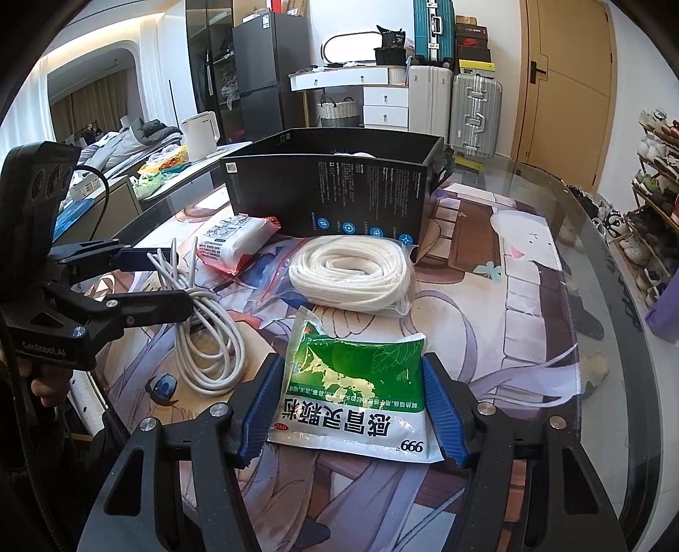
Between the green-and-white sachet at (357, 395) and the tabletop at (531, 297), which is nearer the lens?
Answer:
The nearer one is the green-and-white sachet.
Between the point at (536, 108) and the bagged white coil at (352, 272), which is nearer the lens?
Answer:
The nearer one is the bagged white coil at (352, 272).
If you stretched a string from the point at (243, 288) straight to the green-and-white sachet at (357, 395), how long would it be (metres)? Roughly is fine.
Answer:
Estimated: 0.11 m.
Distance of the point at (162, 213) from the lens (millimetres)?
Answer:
The camera is 297 mm from the point at (162, 213).
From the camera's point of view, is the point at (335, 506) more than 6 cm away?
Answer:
Yes.
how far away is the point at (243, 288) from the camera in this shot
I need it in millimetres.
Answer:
The depth is 173 mm.
